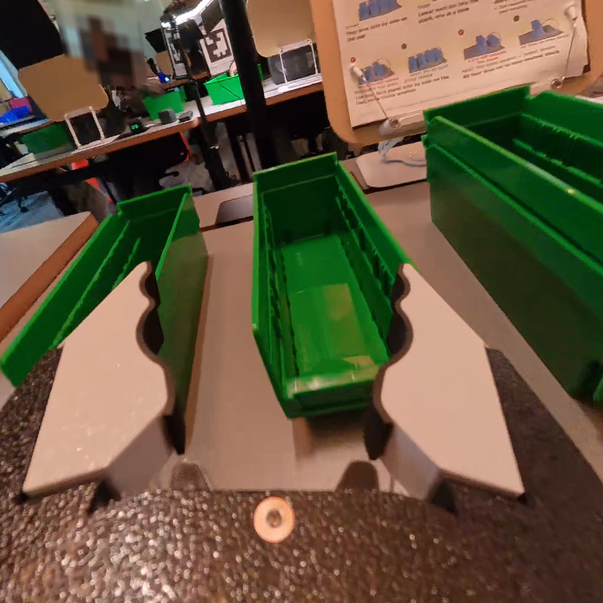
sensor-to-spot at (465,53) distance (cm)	41.8
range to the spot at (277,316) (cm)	26.1
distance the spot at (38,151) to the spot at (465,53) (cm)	242.4
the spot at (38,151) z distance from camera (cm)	188.4
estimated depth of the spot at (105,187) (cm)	253.6
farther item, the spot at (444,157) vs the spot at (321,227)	spot at (321,227)
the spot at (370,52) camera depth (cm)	42.0
